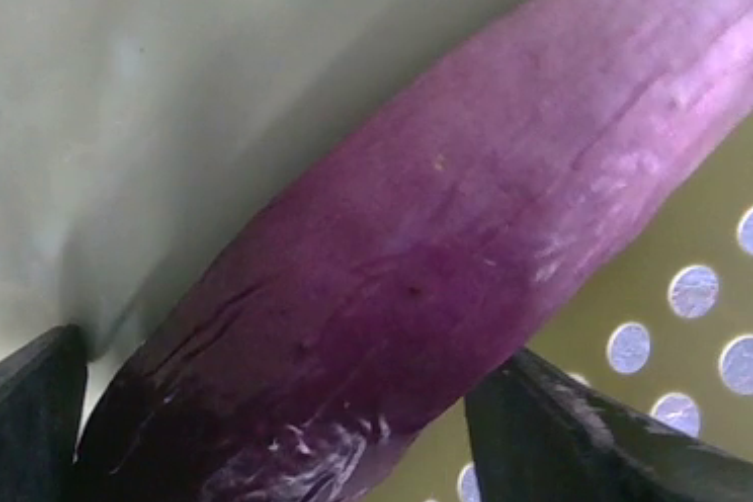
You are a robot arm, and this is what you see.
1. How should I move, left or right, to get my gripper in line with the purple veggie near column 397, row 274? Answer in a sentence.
To bring the tool in line with the purple veggie near column 397, row 274, nudge it right.
